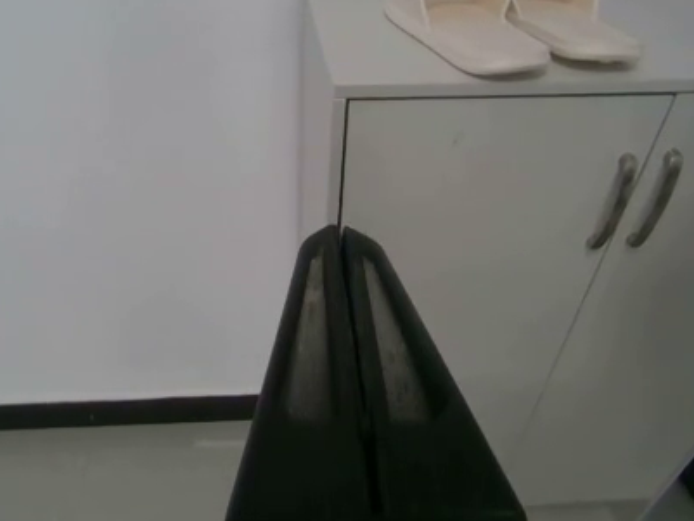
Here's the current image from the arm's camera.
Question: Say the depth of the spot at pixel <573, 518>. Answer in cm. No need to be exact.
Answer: 79cm.

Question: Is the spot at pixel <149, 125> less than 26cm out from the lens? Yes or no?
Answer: No.

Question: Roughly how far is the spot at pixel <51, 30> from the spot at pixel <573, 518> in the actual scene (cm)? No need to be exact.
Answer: 86cm.

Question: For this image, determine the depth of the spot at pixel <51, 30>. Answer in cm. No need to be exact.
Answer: 50cm.

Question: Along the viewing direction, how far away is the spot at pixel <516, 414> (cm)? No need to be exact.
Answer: 57cm.

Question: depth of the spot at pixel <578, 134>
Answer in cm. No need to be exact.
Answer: 38cm.

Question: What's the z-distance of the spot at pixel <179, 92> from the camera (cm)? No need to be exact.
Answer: 55cm.

